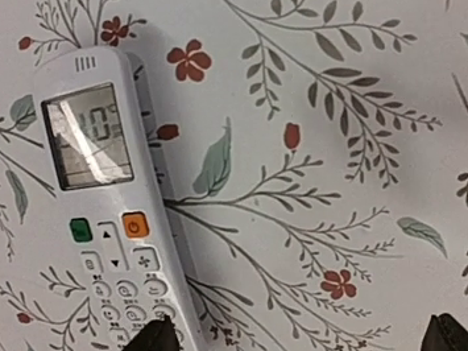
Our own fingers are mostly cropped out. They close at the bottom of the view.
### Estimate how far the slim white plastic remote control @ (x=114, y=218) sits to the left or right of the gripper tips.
Probably 68 mm left.

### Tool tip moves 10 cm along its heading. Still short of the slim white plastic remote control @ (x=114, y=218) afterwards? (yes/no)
no

